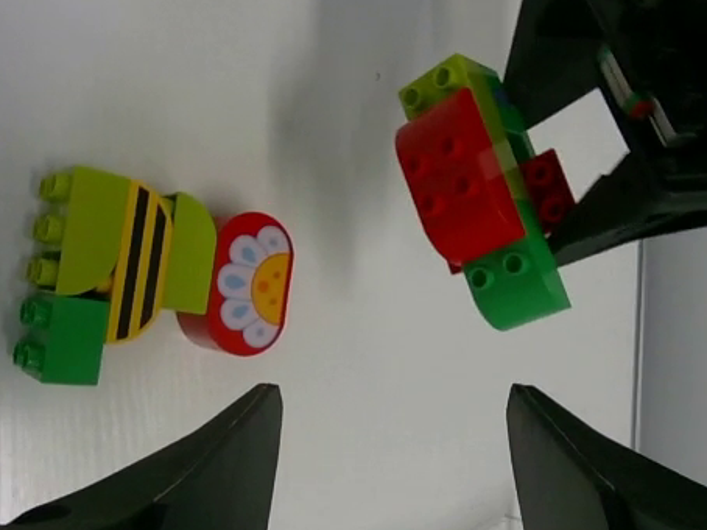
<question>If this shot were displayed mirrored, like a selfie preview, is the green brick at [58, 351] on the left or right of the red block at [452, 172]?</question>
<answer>right</answer>
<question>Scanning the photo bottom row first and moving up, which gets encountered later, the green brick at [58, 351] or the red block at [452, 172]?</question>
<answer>the red block</answer>
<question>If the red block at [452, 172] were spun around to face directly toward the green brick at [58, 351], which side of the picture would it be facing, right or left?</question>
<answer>left</answer>
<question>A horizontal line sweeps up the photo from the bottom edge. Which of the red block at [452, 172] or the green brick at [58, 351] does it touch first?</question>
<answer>the green brick</answer>
